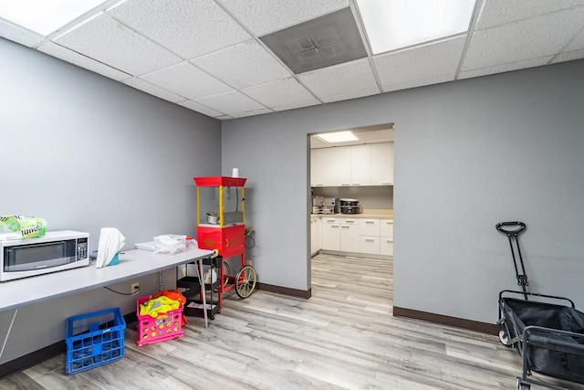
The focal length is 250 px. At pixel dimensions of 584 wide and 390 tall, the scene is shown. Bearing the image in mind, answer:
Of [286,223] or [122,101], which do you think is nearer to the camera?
[122,101]

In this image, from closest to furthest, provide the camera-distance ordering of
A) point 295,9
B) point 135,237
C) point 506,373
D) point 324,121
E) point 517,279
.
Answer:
point 295,9 → point 506,373 → point 517,279 → point 135,237 → point 324,121

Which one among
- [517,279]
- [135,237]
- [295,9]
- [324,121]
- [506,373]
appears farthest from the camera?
[324,121]

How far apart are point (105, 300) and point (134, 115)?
195 centimetres

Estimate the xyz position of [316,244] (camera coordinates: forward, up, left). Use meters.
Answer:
(5.63, -1.11, -0.55)

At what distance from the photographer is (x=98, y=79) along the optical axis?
2.42 metres

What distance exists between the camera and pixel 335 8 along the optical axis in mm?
1559

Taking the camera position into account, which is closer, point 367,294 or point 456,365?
point 456,365

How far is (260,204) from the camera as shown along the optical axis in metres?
3.68

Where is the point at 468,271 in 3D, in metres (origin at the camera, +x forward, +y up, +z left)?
(2.55, -0.78, -1.81)

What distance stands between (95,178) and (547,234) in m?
4.27

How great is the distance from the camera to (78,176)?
7.52 ft

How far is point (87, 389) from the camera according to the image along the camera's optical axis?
1.76m

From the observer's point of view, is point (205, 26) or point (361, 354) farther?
point (361, 354)

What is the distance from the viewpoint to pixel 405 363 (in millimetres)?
2047

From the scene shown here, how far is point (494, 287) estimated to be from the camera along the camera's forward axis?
245 cm

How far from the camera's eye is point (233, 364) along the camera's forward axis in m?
2.04

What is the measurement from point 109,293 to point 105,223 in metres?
0.71

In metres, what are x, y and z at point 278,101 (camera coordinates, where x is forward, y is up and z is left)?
(3.12, 1.16, 0.17)

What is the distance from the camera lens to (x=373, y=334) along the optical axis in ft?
8.16

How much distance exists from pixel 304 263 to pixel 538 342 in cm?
227

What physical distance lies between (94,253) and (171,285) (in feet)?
3.24

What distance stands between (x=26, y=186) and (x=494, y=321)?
170 inches
